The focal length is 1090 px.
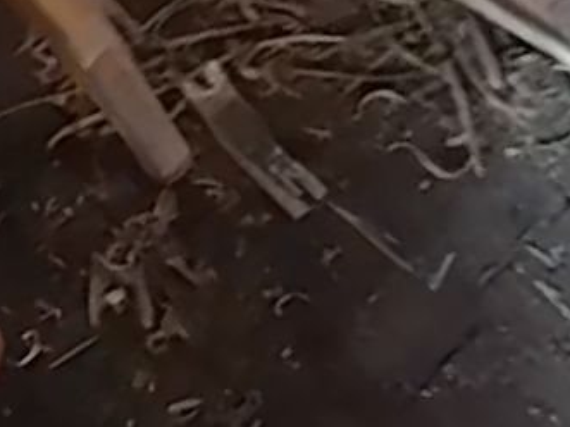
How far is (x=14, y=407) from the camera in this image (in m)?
0.786

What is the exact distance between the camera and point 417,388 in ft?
2.835

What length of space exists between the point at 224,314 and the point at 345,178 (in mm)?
146

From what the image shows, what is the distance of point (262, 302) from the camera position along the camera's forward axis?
33.18 inches

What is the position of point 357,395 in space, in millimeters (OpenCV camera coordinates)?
(53, 137, 853)

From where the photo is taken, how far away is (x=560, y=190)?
0.933 meters

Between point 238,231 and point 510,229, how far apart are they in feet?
0.725

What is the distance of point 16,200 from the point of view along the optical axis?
81.3 centimetres

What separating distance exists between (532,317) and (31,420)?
1.296 feet

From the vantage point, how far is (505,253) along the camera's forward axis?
2.978 feet

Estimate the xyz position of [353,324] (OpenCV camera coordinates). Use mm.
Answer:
(51, 85, 862)

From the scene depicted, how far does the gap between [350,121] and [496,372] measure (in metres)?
0.223

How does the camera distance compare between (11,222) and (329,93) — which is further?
(329,93)

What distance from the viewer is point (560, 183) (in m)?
0.934

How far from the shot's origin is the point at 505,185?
3.009ft

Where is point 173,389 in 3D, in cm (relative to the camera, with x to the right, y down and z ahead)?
(-8.3, 13.1, 81.3)

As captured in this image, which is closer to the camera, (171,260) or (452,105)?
(171,260)

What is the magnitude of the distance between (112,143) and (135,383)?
184mm

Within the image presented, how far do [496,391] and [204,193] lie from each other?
0.878 ft

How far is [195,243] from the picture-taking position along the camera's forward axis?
84.0 cm
